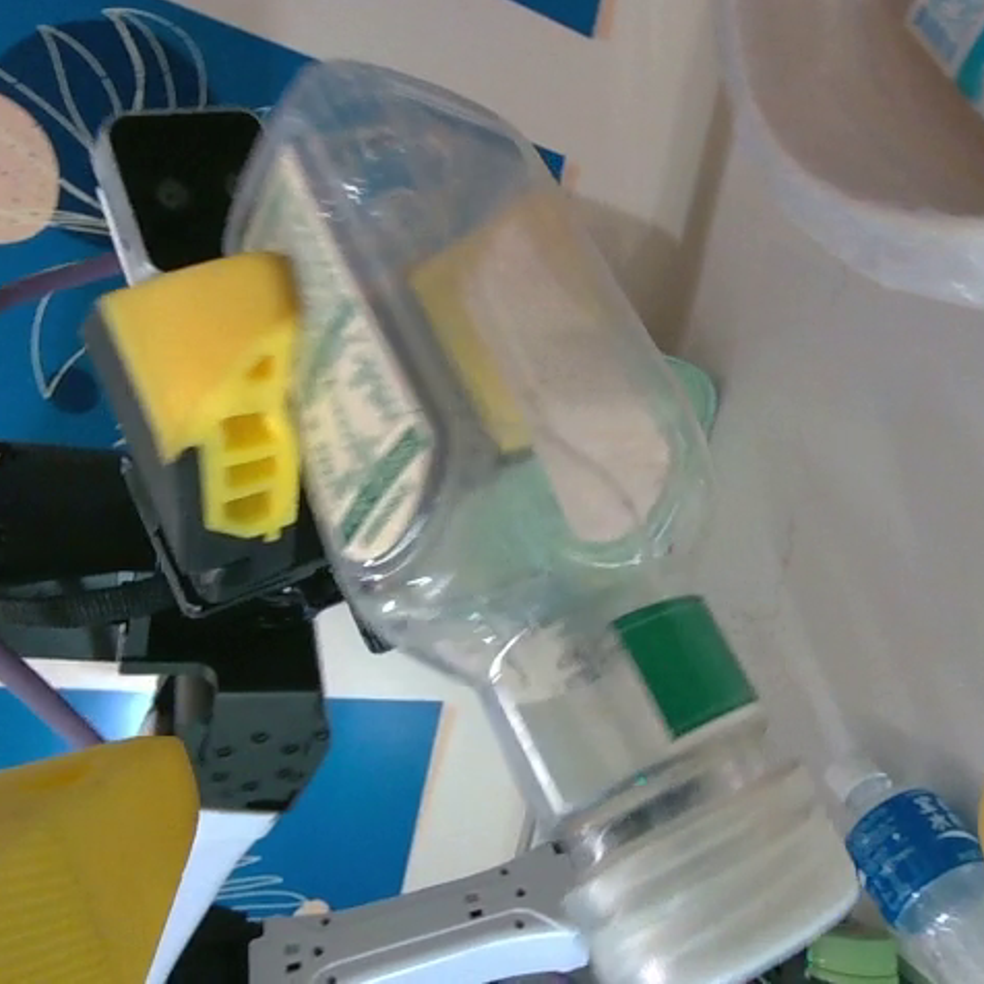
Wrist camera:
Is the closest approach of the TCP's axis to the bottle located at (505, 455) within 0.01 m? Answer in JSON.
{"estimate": false}

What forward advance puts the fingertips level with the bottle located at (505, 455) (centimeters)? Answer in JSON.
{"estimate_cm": 3.9}

